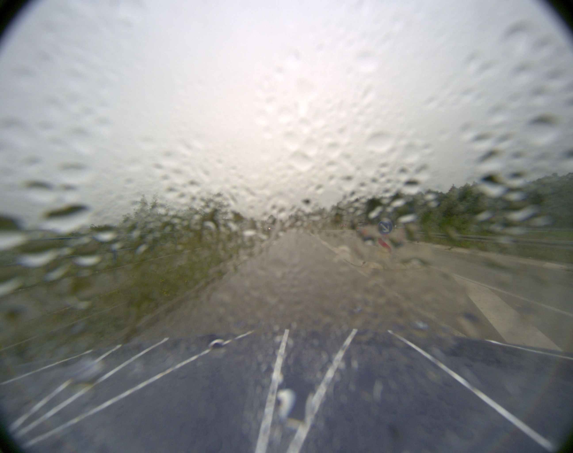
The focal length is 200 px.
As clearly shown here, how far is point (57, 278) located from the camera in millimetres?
5800

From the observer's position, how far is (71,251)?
11.5 meters

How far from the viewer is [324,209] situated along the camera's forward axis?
30.6m

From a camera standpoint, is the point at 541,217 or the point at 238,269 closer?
the point at 238,269

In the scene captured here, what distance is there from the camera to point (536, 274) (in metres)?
8.27

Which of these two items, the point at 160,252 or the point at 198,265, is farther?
the point at 160,252

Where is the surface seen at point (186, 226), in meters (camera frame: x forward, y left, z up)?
(22.62, 11.36, 0.25)

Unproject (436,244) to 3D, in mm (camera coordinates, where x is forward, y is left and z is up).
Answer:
(14778, -10947, -1171)

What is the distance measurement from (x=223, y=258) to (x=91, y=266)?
4571 millimetres

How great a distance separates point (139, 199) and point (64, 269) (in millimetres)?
8289

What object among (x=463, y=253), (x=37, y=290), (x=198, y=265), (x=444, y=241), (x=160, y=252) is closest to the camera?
(x=37, y=290)

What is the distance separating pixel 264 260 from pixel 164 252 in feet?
18.2

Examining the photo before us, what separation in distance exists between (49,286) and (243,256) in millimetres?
6705

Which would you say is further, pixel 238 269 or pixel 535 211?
pixel 535 211

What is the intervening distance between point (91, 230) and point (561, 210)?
295ft

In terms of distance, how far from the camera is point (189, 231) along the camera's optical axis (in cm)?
2319

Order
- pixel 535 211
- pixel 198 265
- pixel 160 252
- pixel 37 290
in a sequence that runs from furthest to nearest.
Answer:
pixel 535 211 → pixel 160 252 → pixel 198 265 → pixel 37 290

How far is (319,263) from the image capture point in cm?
912

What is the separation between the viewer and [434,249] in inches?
558

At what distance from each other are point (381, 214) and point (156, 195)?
250 ft

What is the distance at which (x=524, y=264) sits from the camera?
321 inches

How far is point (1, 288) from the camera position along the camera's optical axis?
16.6ft

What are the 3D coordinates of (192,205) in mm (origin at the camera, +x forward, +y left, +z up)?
(46053, 21719, 5396)
